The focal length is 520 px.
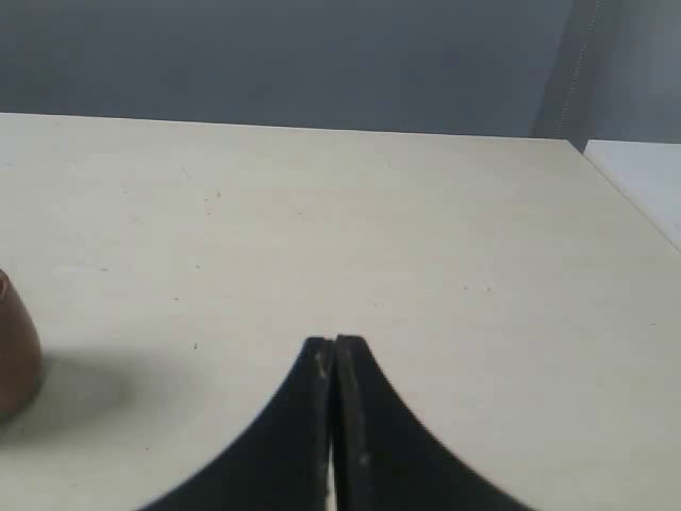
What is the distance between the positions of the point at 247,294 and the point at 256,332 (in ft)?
0.14

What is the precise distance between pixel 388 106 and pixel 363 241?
52.6 cm

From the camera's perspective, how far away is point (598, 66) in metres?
0.95

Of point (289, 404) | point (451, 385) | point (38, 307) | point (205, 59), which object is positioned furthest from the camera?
point (205, 59)

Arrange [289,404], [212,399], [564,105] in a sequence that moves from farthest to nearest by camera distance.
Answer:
[564,105] > [212,399] > [289,404]

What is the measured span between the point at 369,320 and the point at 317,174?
0.23 meters

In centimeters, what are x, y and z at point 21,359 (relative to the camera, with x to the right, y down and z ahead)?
(-17.5, 6.9, 29.2)

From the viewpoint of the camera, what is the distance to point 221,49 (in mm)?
851

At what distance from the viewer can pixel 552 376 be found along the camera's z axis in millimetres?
363

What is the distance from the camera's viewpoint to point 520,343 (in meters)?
0.39

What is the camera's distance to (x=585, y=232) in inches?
20.49

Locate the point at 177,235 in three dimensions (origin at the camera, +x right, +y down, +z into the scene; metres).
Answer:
(-0.143, 0.001, 0.464)

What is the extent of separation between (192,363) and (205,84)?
0.64m

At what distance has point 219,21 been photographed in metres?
0.83

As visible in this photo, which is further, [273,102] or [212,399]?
[273,102]

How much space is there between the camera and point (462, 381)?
0.35 metres

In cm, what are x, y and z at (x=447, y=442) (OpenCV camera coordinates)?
(6.4, 12.3, 31.3)

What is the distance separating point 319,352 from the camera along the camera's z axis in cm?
10.5

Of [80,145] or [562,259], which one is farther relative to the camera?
[80,145]

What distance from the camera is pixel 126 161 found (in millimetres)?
571

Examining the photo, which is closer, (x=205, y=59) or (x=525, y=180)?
(x=525, y=180)

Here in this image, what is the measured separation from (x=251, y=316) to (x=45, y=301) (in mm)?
150

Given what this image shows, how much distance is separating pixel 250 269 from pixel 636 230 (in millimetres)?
386
